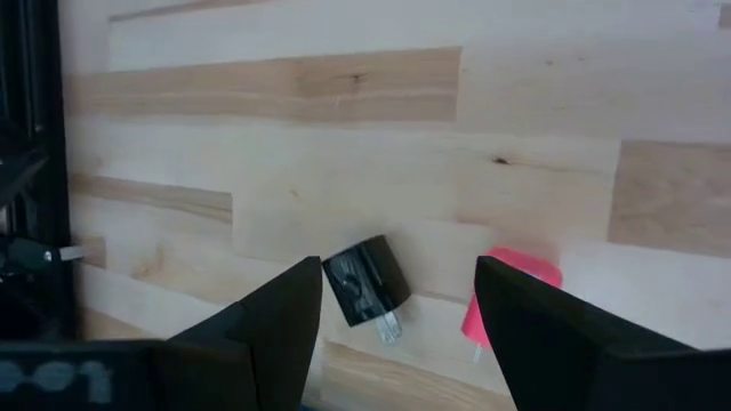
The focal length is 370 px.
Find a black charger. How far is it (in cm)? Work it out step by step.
Position in the image: (366, 287)
Edges: (351, 247), (394, 338)
Apparent size = √((394 − 351)² + (338 − 247)²) = 101 px
Physical size ≈ 5.5 cm
Depth = focal length × physical size ÷ apparent size = 370 × 5.5 ÷ 101 = 20.1 cm
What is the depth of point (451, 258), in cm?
19.9
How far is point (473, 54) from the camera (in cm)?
18.4
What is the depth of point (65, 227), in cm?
36.1
